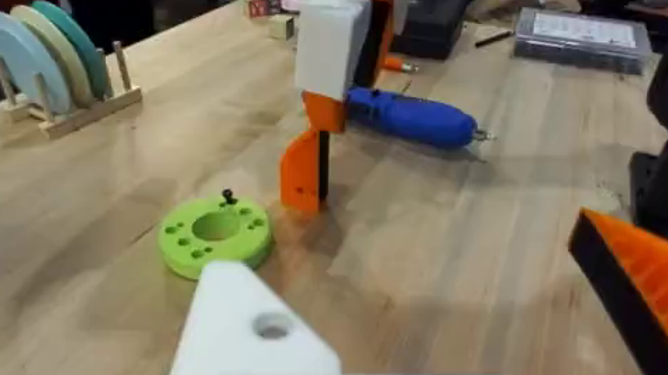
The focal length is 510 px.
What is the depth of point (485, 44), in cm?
84.6
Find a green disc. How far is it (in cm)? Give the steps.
Location: (212, 230)
Opposite edges: (159, 247), (270, 225)
Size in the image = √((270 − 159)² + (247 − 225)²) = 113 px
True size ≈ 8.5 cm
Distance from the camera = focal length × true size ÷ size in the image = 510 × 8.5 ÷ 113 = 38.4 cm
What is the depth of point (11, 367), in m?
0.32
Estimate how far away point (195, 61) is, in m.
0.74
